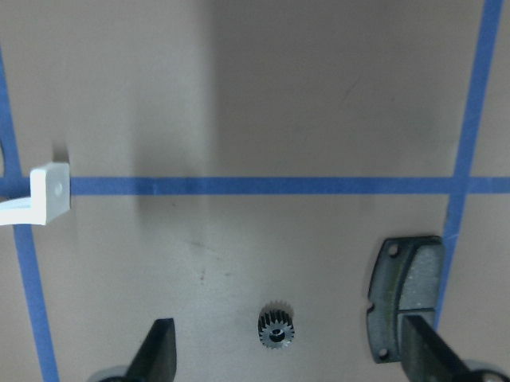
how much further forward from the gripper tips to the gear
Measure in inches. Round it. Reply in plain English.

Projected onto the approach axis, the distance from the fingertips to the gear comes to 2 in.

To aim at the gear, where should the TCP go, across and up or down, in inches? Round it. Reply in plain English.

To aim the arm at the gear, jog it 0 in left and 1 in down.

